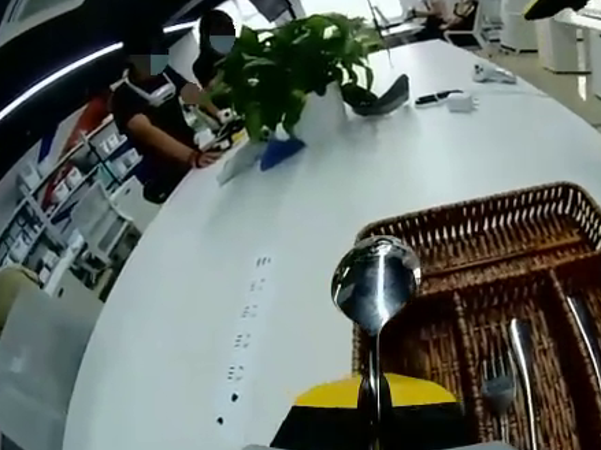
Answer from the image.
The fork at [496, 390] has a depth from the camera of 14 centimetres.
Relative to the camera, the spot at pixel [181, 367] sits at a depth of 34 centimetres.
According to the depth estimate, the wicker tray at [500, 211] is 24 centimetres from the camera.
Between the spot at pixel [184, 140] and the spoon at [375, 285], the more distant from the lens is the spot at pixel [184, 140].
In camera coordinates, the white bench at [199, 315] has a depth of 40 centimetres.
